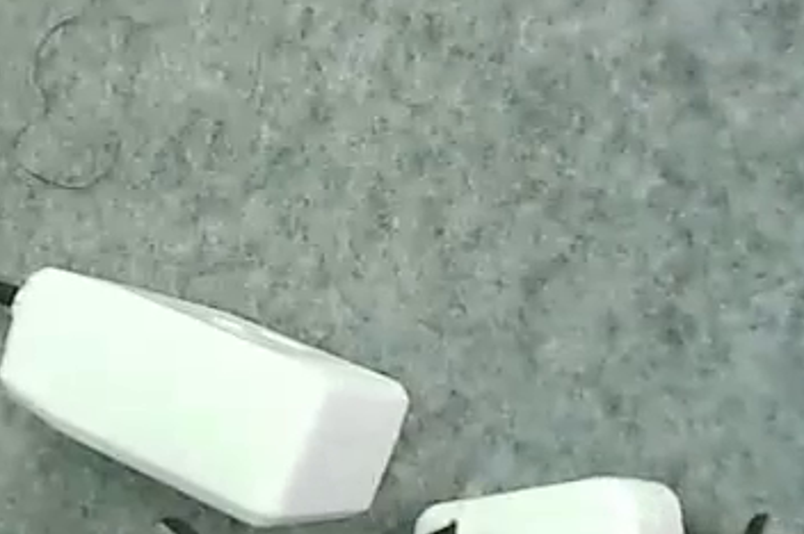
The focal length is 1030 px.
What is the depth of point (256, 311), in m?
0.158
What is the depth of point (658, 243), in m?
0.138
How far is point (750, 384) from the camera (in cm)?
12.9
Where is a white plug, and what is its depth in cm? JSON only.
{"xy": [261, 425], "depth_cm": 12.7}
